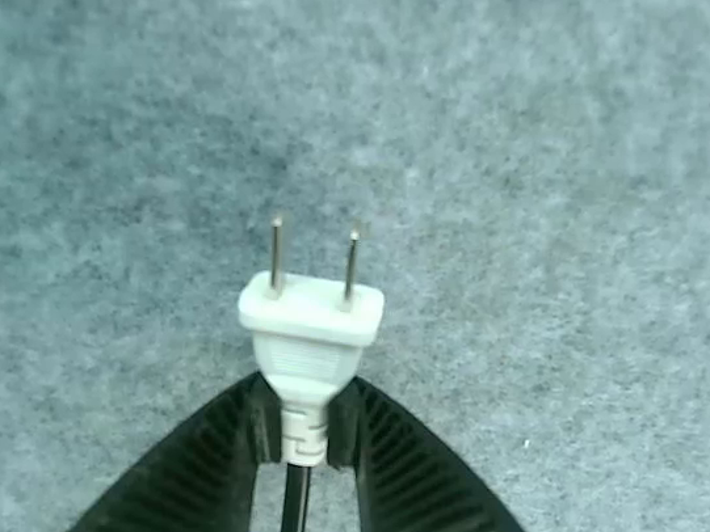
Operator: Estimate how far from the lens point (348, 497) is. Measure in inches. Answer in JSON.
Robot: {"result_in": 6.2}
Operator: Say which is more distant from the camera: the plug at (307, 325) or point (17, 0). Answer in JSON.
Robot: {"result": "point (17, 0)"}
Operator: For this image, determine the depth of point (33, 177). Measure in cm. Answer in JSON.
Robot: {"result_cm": 13.3}
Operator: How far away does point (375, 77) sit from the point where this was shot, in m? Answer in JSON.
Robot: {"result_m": 0.128}
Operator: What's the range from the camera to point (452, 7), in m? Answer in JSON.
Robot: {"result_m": 0.125}
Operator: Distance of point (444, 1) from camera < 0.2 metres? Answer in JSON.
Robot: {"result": true}
